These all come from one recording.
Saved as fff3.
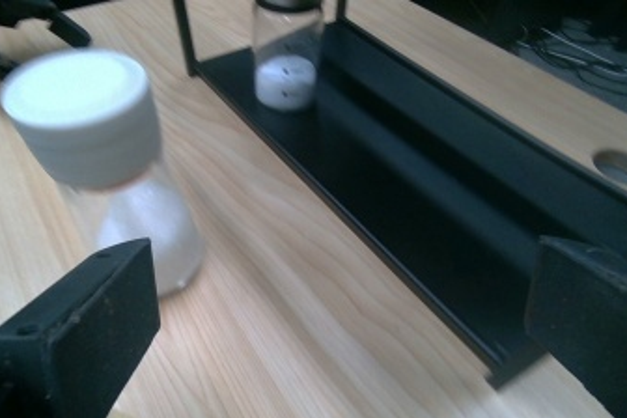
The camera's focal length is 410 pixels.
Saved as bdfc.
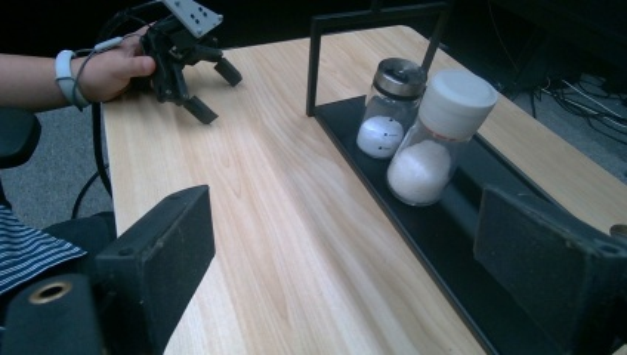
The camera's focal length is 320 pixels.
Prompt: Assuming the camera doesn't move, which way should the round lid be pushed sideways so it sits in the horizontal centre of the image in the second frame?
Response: left

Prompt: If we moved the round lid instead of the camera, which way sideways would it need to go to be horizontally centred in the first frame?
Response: right

